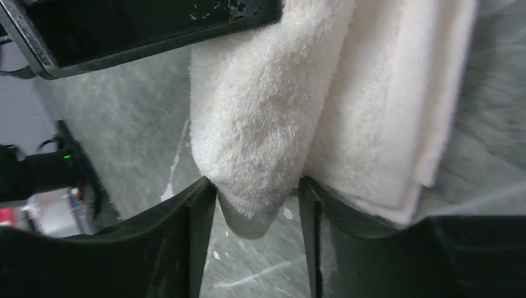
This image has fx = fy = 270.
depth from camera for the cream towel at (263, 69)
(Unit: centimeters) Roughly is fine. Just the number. 10
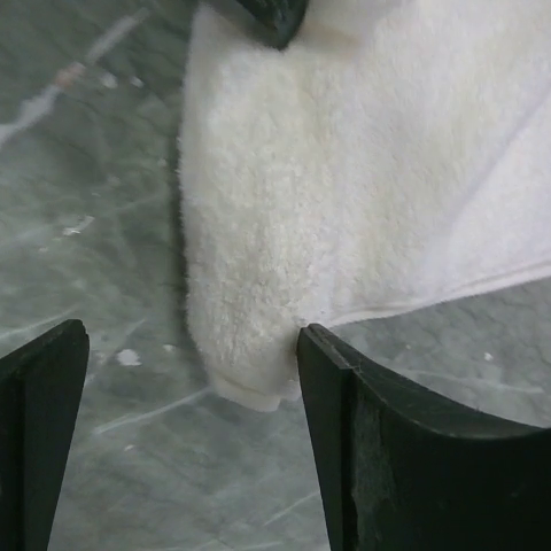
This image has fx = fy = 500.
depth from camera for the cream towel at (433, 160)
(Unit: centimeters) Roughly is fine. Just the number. 18
